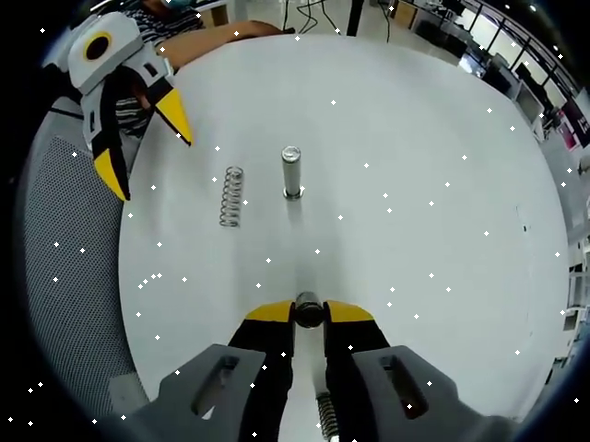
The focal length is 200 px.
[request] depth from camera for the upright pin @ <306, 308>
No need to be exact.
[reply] about 12 cm
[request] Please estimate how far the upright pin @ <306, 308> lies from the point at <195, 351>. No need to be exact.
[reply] about 11 cm
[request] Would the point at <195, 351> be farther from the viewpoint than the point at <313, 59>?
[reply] nope
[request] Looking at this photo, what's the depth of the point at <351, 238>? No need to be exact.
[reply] about 16 cm
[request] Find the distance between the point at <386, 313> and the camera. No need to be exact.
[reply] about 14 cm
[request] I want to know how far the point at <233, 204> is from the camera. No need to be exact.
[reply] about 16 cm
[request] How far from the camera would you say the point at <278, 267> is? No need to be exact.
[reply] about 15 cm
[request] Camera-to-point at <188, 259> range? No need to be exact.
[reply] about 15 cm
